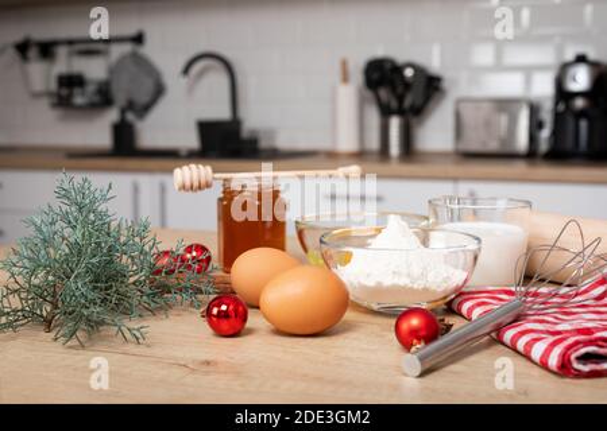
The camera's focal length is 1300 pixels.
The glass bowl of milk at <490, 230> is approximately 8.5 centimetres in width.
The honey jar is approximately 6.5 centimetres in width.
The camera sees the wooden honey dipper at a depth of 107.2 centimetres.
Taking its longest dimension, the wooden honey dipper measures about 15.5 centimetres.
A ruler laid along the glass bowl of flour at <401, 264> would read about 11.5 centimetres.
